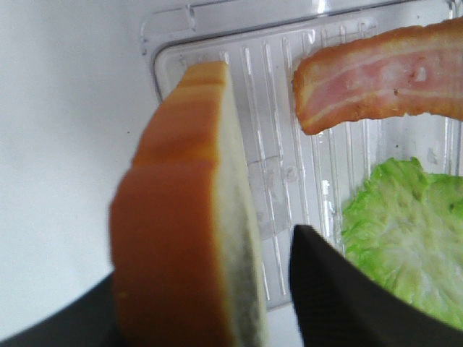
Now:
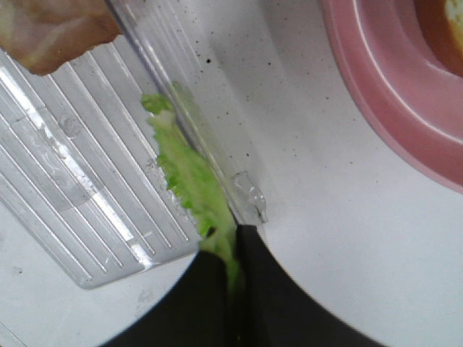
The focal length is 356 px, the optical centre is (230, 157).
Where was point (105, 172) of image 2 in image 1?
[298, 215]
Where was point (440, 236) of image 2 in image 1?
out of view
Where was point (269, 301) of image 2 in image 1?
on the gripper
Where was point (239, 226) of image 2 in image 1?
on the gripper
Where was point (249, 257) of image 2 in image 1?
on the gripper
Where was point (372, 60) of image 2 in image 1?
out of view
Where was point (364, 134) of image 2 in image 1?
hidden
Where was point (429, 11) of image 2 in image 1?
out of view
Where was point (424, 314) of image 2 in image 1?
out of view
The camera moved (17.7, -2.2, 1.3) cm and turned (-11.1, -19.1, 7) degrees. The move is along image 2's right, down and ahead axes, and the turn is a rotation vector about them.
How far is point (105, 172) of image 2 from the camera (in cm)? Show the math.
Match in image 1: (298, 215)
Lens distortion: small
Corrected for the turn = (298, 215) rotated by (11.1, 19.1, -7) degrees = (437, 130)
Parallax in x = 437 - 105 = 332 px
Pixels from centre = 437 - 230 = 207 px
Depth = (focal length * move right - pixels from centre * move ahead) / parallax = (356 * 17.7 - 207 * 1.3) / 332 = (6301.2 - 269.1) / 332 = 6032.1 / 332 = 18.2 cm
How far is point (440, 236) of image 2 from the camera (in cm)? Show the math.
Match in image 1: out of view, so can't triangulate
Estimated depth: about 19.5 cm
